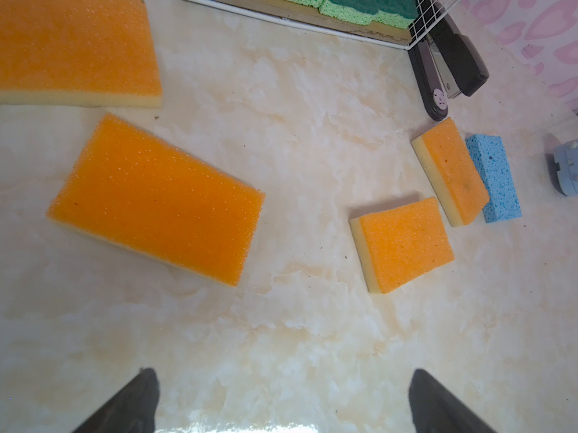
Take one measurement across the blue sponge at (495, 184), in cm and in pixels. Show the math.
True size ≈ 11.8 cm
Endpoints: (483, 135), (504, 220)
Size in pixels = sqrt((504 - 483)^2 + (220 - 135)^2) = 88 px
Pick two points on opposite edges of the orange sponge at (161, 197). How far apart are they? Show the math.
True size ≈ 6.8 cm
Endpoints: (140, 251), (181, 151)
Size in pixels = sqrt((181 - 140)^2 + (251 - 151)^2) = 108 px
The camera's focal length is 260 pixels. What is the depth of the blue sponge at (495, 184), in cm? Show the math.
Depth = focal length * true size / size in pixels = 260 * 11.8 / 88 = 34.9 cm
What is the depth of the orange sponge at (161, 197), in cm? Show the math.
Depth = focal length * true size / size in pixels = 260 * 6.8 / 108 = 16.4 cm
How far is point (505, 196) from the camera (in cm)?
37.8
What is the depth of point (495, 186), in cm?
37.1
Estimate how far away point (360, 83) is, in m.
0.303
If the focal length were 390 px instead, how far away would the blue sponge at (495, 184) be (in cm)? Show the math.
Depth = focal length * true size / size in pixels = 390 * 11.8 / 88 = 52.3 cm
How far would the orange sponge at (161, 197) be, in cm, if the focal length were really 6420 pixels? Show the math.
Depth = focal length * true size / size in pixels = 6420 * 6.8 / 108 = 404.2 cm
